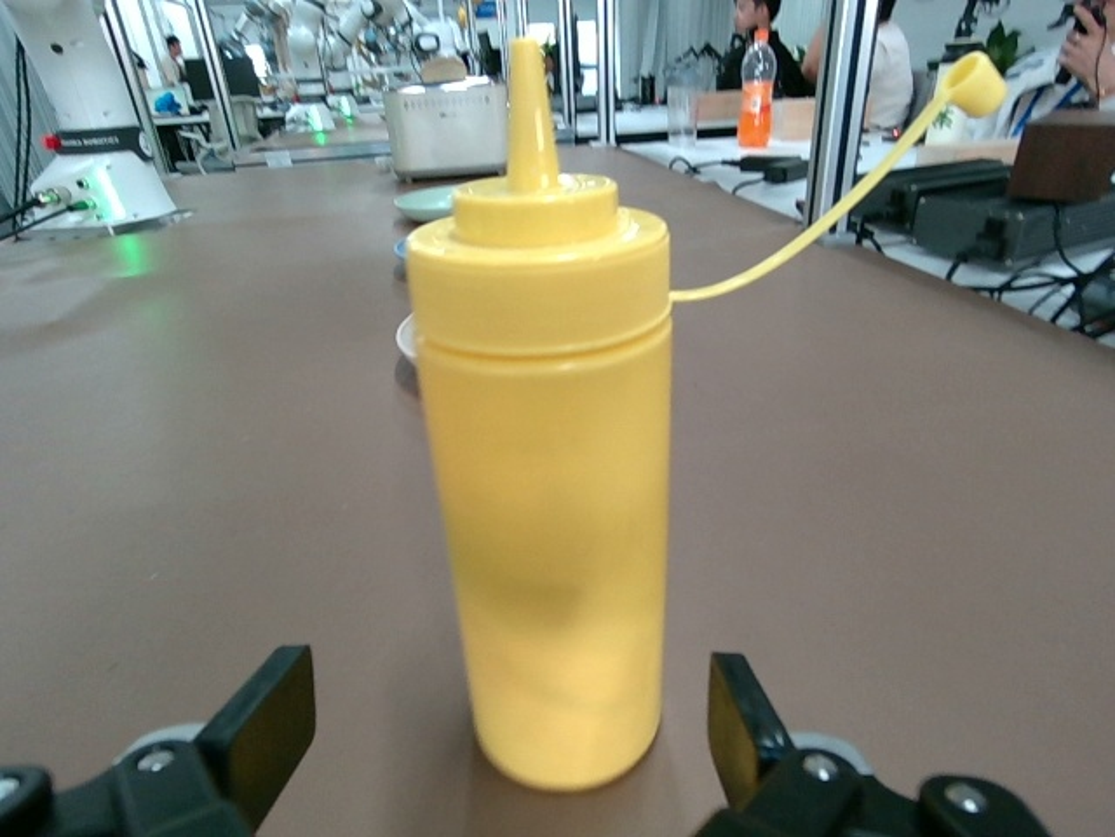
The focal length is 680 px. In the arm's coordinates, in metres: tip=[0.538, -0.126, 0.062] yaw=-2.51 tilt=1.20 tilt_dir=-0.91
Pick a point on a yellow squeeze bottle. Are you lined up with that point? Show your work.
Yellow squeeze bottle: at (540, 288)
Going straight down, the gripper lands at: (539, 828)
Offset right in the image ≈ 0.013 m
Offset up in the image ≈ 0.009 m
Image right, in the arm's axes = (cos(yaw), sin(yaw)) = (cos(-2.51), sin(-2.51)) = (-0.807, -0.590)
Image up, in the arm's axes = (-sin(yaw), cos(yaw)) = (0.590, -0.807)
Move = offset right · image right + offset up · image up = 0.013 · (-0.807, -0.590) + 0.009 · (0.590, -0.807) = (-0.005, -0.015) m
New position = tip + move = (0.538, -0.126) + (-0.005, -0.015) = (0.533, -0.141) m
Length of the move = √((-0.005)² + (-0.015)²) = 0.016 m
Lined up (within 0.02 m)? 0.016 < 0.02, so yes
